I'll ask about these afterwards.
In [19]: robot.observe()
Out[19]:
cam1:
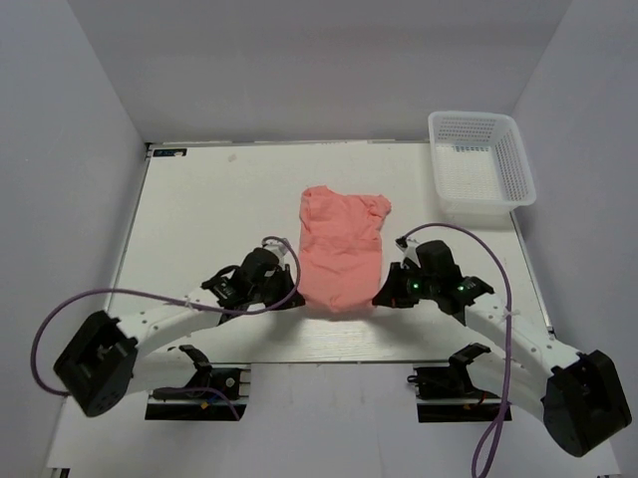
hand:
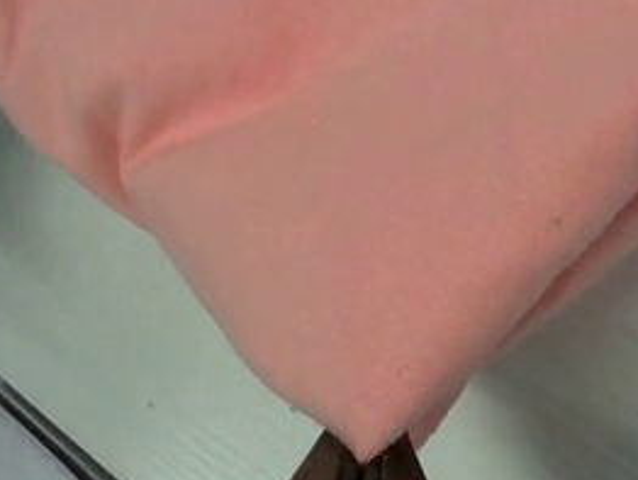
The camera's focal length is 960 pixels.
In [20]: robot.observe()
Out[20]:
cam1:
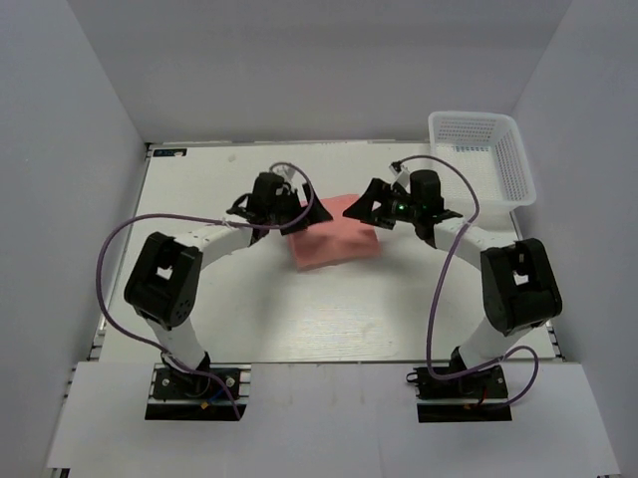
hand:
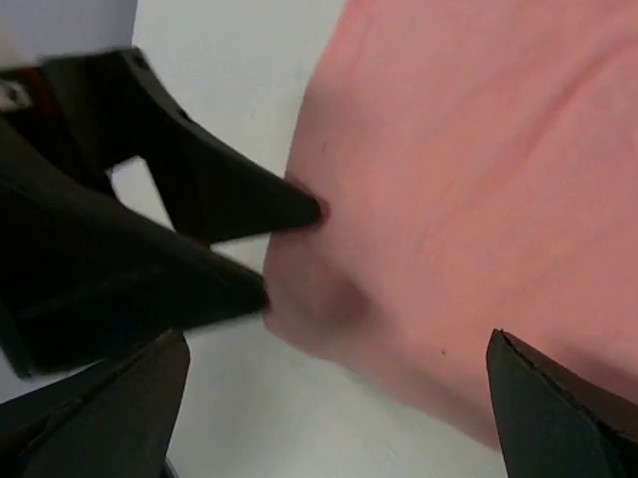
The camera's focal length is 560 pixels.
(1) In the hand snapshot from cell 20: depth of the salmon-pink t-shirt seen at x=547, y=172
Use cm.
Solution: 20.6 cm.
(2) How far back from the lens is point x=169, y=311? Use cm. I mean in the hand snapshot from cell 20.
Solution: 18.8 cm.
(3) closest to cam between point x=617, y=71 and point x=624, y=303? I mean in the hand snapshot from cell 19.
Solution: Point x=617, y=71.
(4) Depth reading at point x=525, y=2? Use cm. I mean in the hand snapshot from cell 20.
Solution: 22.5 cm.
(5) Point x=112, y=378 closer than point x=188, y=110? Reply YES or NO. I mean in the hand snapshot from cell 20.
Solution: YES.
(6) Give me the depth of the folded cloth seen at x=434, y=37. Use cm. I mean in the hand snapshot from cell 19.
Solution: 17.6 cm.
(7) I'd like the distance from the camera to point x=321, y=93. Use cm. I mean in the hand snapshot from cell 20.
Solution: 31.6 cm.
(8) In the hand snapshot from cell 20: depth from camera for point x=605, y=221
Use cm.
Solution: 18.1 cm.
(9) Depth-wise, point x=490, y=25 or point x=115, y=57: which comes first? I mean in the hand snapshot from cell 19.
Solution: Point x=490, y=25.
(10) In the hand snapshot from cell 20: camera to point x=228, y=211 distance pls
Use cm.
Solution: 27.6 cm.
